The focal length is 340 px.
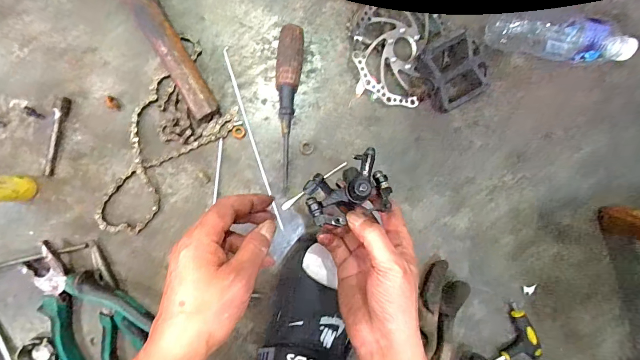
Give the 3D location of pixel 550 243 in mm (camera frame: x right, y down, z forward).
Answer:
(346, 95, 511)

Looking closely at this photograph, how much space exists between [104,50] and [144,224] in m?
0.218

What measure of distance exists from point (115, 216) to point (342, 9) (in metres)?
0.397

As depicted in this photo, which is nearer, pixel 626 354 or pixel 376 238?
pixel 376 238

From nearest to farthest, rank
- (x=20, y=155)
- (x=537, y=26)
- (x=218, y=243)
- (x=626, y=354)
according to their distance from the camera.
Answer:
(x=218, y=243)
(x=20, y=155)
(x=537, y=26)
(x=626, y=354)

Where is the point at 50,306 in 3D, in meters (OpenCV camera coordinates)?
(-0.308, 0.145, 0.389)

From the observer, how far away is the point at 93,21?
415mm

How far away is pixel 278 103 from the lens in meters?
0.451

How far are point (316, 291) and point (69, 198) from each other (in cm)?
32.1

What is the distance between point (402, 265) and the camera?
0.298 metres

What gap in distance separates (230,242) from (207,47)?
25.9cm

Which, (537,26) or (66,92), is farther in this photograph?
(537,26)

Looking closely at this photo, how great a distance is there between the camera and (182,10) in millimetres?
425

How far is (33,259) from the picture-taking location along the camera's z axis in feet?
1.295

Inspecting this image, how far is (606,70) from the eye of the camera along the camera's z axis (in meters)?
0.523

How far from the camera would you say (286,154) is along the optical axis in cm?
45.0

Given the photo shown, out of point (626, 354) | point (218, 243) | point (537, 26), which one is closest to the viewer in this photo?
point (218, 243)

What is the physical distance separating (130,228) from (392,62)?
0.399 meters

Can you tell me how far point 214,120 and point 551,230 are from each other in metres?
0.511

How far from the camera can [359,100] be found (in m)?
0.468

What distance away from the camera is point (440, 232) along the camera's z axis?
1.633 ft

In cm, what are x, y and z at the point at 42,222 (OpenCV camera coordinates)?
(-33.4, 5.1, 40.9)

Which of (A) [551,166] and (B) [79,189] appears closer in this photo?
(B) [79,189]
